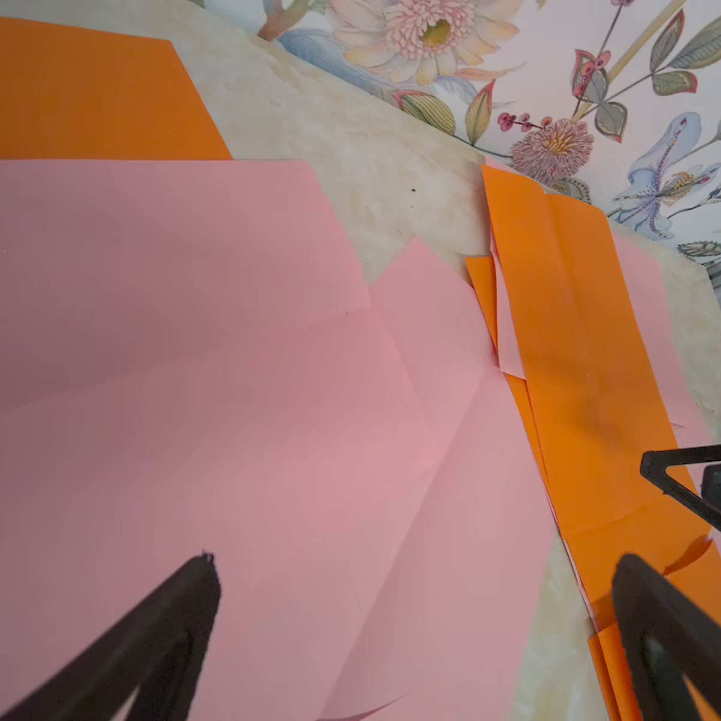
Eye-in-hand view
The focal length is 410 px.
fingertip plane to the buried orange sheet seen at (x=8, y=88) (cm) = 15.7
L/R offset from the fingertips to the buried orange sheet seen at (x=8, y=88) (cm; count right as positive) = -19.0
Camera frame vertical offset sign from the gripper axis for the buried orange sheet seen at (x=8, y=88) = up
